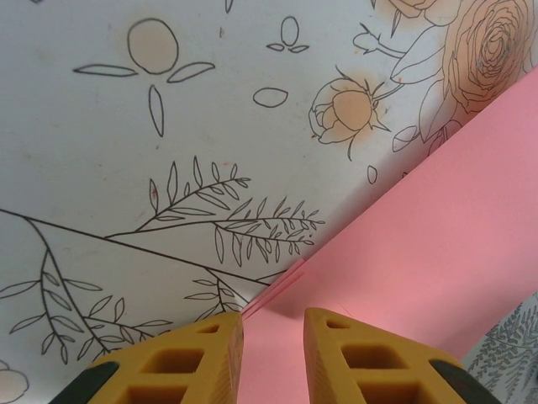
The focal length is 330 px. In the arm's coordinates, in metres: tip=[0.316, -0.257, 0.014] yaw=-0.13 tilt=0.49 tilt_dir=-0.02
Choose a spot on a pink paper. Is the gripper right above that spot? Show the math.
Pink paper: at (438, 261)
Spot straight below the gripper: (268, 321)
Offset right in the picture ≈ 0.064 m
Offset up in the picture ≈ 0.003 m
Picture right, in the arm's axes = (cos(yaw), sin(yaw)) = (cos(-0.13), sin(-0.13)) = (0.992, -0.130)
Picture up, in the arm's axes = (-sin(yaw), cos(yaw)) = (0.130, 0.992)
Move = offset right × picture right + offset up × picture up = 0.064 × (0.992, -0.130) + 0.003 × (0.130, 0.992) = (0.064, -0.005) m
Goal = tip + move = (0.316, -0.257) + (0.064, -0.005) = (0.380, -0.262) m
Distance to move = √(0.064² + (-0.005)²) = 0.064 m
Lined up (within 0.02 m)? 0.064 ≥ 0.02, so no
